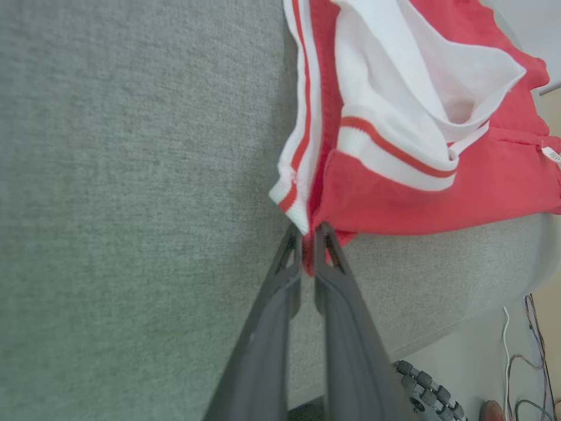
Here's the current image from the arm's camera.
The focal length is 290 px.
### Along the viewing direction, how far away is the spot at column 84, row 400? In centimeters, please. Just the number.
9.4

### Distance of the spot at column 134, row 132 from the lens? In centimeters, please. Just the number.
10.4

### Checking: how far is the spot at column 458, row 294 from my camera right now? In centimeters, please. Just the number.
21.5

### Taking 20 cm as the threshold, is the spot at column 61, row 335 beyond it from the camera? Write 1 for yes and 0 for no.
0

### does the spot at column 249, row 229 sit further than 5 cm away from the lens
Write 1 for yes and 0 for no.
1

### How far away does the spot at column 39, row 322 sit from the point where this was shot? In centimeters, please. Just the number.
8.6

